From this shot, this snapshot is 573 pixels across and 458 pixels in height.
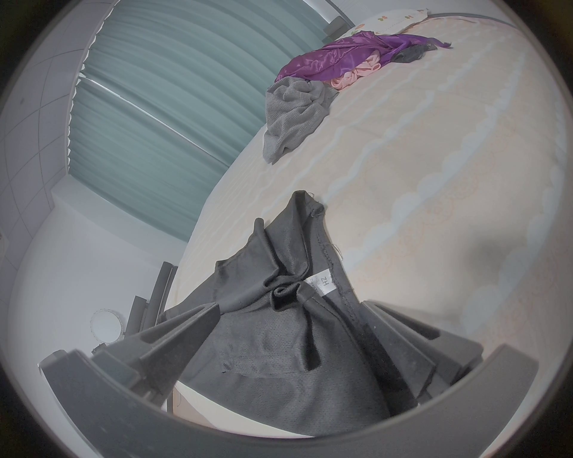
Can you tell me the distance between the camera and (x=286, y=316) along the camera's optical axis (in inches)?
4.56

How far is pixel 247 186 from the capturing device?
1.383 feet

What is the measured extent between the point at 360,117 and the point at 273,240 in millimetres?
209

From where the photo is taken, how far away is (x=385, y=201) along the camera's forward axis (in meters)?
0.108

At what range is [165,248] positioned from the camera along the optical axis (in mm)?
2035

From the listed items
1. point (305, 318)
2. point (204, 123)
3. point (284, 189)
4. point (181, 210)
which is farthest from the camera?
point (181, 210)

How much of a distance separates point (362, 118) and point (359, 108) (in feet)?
0.129

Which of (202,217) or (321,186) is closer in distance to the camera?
(321,186)

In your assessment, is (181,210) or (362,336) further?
(181,210)

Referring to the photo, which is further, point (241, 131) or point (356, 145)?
point (241, 131)

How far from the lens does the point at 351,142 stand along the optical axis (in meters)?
0.168

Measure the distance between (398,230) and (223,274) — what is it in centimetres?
23.7

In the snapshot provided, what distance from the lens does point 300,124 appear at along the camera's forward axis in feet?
0.846

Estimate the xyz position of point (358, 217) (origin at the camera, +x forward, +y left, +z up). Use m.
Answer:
(0.122, -0.061, 0.010)

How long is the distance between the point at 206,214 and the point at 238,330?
0.839m

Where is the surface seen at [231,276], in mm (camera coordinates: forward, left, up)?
(219, 82, -70)

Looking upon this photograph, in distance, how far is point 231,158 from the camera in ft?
4.915

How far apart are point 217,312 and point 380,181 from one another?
15.9 cm

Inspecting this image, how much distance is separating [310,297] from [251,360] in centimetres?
8.6

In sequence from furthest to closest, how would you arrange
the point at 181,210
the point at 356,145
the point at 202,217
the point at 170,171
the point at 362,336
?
1. the point at 181,210
2. the point at 170,171
3. the point at 202,217
4. the point at 356,145
5. the point at 362,336

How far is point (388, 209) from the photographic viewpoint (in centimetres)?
10.3

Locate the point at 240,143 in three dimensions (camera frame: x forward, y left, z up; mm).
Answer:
(1395, 462, 862)

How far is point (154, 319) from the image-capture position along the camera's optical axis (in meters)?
1.441
